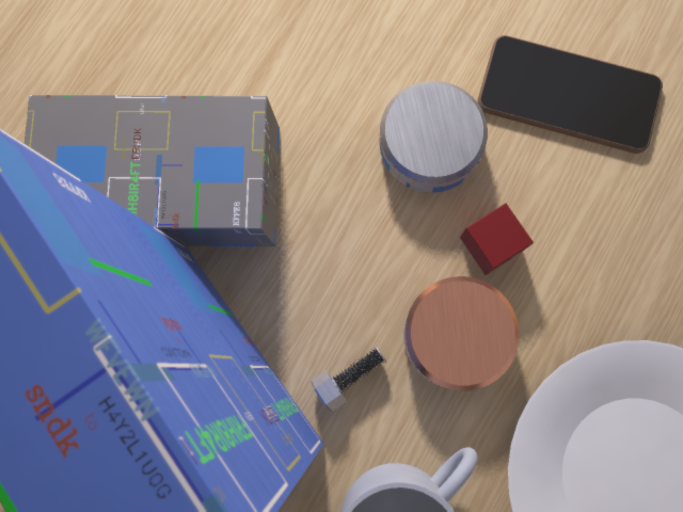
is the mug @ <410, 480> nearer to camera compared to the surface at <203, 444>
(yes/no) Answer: No
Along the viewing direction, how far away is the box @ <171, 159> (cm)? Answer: 47.5
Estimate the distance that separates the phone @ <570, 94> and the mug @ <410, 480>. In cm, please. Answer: 33.4
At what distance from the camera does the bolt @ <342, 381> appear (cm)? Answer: 48.9
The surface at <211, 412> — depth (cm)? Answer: 27.2
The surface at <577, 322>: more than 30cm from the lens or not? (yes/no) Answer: Yes
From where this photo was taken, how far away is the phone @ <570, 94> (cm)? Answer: 52.9
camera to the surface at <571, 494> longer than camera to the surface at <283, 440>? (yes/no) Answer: Yes
